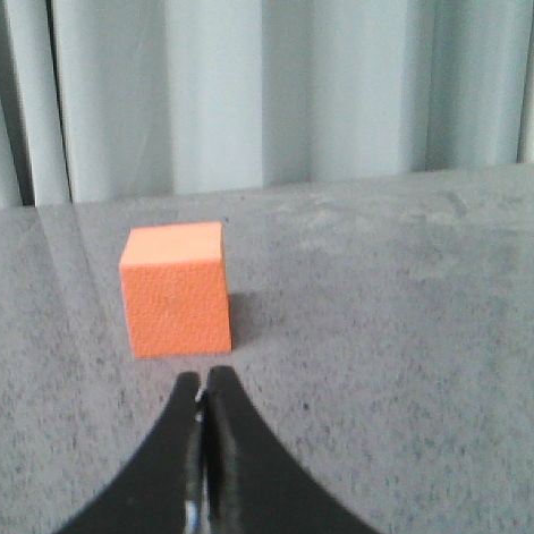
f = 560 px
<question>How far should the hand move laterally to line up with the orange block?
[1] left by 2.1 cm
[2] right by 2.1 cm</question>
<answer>[1]</answer>
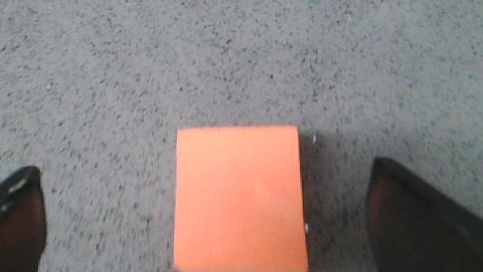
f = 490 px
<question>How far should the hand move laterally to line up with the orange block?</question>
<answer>Right by 1.3 cm.</answer>
